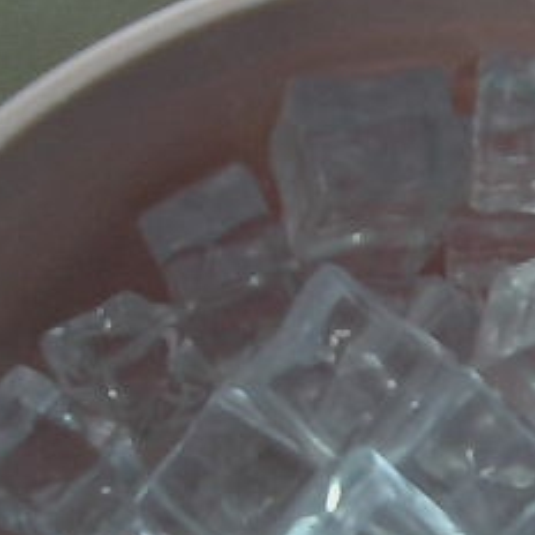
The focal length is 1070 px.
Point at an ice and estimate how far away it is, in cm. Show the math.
Position in the image: (54, 473)
Endpoints: (6, 528), (84, 413)
Size in pixels = √((84 − 6)² + (528 − 413)²) = 139 px
True size ≈ 2.2 cm
Depth = focal length × true size / size in pixels = 1070 × 2.2 / 139 = 16.9 cm
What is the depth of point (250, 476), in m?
0.165
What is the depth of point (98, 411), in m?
0.171
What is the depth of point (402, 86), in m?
0.153
